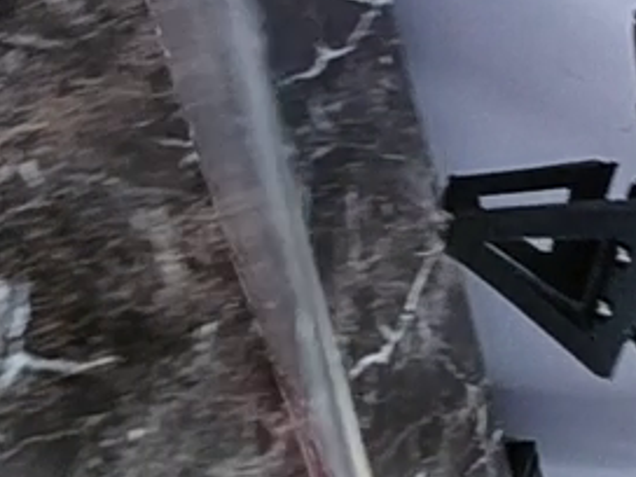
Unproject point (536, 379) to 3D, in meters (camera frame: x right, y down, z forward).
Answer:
(0.188, 0.121, 0.667)

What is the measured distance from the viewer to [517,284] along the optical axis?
288 millimetres

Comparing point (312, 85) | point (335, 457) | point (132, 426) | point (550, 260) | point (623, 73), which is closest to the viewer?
point (132, 426)

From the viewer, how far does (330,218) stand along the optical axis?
0.420 meters

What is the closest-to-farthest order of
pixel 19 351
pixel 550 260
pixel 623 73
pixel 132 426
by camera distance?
pixel 19 351 → pixel 132 426 → pixel 550 260 → pixel 623 73

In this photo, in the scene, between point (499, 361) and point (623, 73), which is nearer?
point (623, 73)

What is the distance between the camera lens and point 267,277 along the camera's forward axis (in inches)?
14.04

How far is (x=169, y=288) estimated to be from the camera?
0.297 m

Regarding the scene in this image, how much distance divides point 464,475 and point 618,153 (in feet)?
0.888

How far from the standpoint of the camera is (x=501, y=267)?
11.37 inches

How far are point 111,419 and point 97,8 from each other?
0.482 ft

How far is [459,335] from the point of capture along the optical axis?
1.864 feet

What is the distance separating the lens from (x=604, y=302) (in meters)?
0.278

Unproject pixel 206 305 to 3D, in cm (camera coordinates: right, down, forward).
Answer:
(-4.4, 2.6, 31.6)

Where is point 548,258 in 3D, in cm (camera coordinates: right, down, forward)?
(8.9, 0.7, 30.3)

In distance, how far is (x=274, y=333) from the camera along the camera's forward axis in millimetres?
357

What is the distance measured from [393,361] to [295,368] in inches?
4.43

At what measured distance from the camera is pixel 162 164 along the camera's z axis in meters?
0.304

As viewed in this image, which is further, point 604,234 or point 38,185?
point 604,234

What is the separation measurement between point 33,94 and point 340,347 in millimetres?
215

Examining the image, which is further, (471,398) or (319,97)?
(471,398)

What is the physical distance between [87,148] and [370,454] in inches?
9.26

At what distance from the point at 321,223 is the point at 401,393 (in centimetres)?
12.3
